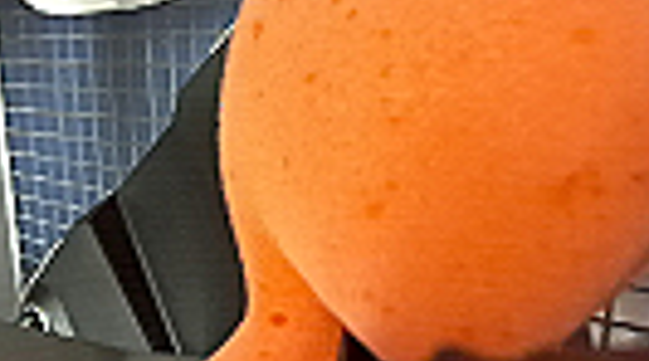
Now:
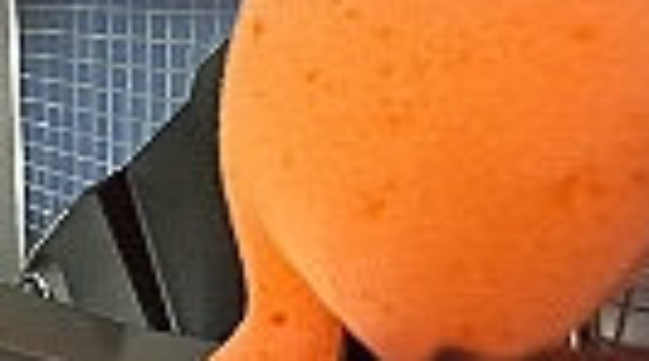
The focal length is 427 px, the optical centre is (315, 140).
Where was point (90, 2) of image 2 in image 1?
[68, 31]
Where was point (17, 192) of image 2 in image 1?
[9, 226]
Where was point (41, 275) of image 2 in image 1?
[41, 309]
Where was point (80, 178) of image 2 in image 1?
[72, 205]
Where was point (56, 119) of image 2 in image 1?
[42, 148]
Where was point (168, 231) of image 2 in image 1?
[163, 253]
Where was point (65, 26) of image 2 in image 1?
[45, 56]
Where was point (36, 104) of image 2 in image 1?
[22, 136]
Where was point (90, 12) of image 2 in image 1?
[69, 40]
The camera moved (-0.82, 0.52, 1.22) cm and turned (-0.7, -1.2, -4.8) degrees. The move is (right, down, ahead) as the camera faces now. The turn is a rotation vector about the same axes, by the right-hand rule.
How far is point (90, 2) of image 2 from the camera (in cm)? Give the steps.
In image 1: (68, 31)
Lens distortion: small
Corrected for the turn = (68, 31) rotated by (0.7, 1.2, 4.8) degrees = (89, 7)
Parallax in y = 7 − 2 = 5 px, too small to triangulate
Depth ≈ 86.0 cm
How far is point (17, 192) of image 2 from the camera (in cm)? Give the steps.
In image 1: (9, 226)
Lens distortion: small
Corrected for the turn = (9, 226) rotated by (0.7, 1.2, 4.8) degrees = (17, 194)
Parallax in y = 194 − 192 = 2 px, too small to triangulate
Depth ≈ 105.0 cm
